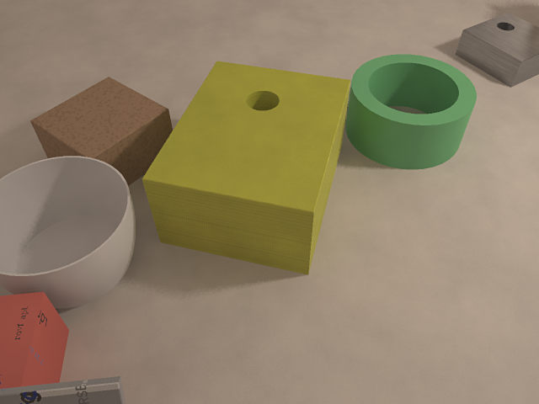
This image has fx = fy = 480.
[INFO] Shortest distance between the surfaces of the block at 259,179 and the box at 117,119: 2.7 centimetres
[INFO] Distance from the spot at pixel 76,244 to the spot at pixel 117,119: 10.4 centimetres
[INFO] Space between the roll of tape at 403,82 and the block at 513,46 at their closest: 8.7 centimetres
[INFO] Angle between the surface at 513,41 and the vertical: 90 deg
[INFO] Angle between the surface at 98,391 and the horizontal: 61 deg
